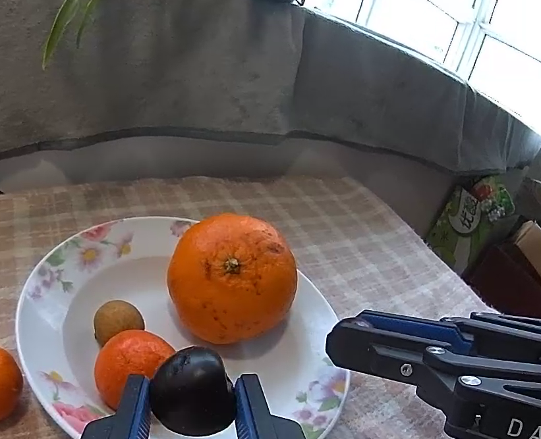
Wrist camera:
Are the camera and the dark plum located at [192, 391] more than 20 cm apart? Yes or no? No
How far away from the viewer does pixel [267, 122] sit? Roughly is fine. The camera sees pixel [267, 122] at a depth of 38 cm.
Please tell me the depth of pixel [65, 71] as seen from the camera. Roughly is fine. The scene depth at pixel [65, 71] is 29 cm.
